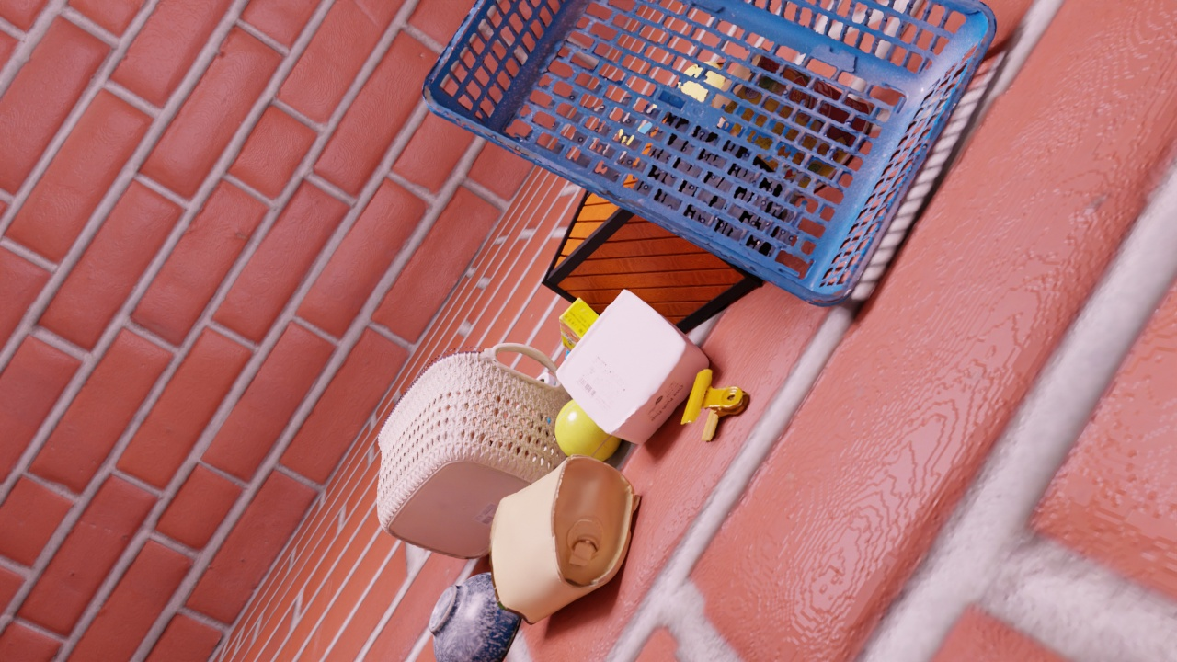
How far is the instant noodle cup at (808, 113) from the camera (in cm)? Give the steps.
Opposite edges: (715, 96), (858, 163)
Actual span ≈ 14.2 cm
Span in pixels = √((858 - 715)² + (163 - 96)²) = 158 px
Focal length ≈ 840 px
Depth = focal length · actual span / span in pixels = 840 · 14.2 / 158 = 75.5 cm
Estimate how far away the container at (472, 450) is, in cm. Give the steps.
Opposite edges: (472, 350), (472, 558)
Actual span ≈ 22.7 cm
Span in pixels = 558 - 350 = 208 px
Depth = focal length · actual span / span in pixels = 840 · 22.7 / 208 = 91.7 cm
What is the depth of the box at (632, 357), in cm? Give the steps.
Opposite edges: (671, 323), (590, 418)
Actual span ≈ 11.3 cm
Span in pixels = √((671 - 590)² + (418 - 323)²) = 125 px
Depth = focal length · actual span / span in pixels = 840 · 11.3 / 125 = 75.9 cm
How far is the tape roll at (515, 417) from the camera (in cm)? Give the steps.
Opposite edges: (470, 417), (551, 417)
Actual span ≈ 10.2 cm
Span in pixels = 551 - 470 = 81 px
Depth = focal length · actual span / span in pixels = 840 · 10.2 / 81 = 105.8 cm
